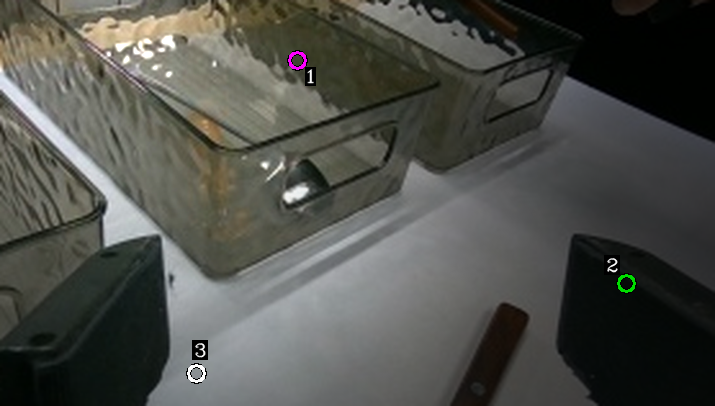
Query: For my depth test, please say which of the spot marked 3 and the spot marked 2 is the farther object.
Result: spot marked 3
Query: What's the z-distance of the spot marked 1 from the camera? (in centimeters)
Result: 39.6
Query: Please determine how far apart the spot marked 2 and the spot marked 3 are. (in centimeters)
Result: 18.6
